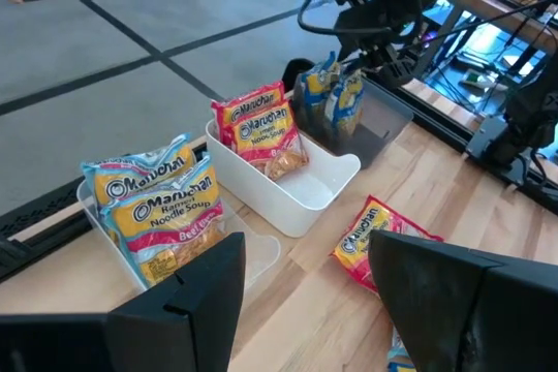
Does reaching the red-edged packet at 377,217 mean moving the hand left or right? For the red-edged packet at 377,217, it's right.
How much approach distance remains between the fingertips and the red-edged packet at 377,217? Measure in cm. The red-edged packet at 377,217 is 34.4 centimeters ahead.
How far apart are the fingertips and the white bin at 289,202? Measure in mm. Looks like 304 millimeters.
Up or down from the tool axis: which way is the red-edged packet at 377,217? It's down in the gripper's frame.
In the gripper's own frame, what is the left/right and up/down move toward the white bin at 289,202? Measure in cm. Move 0.6 centimeters to the right and 10.1 centimeters down.
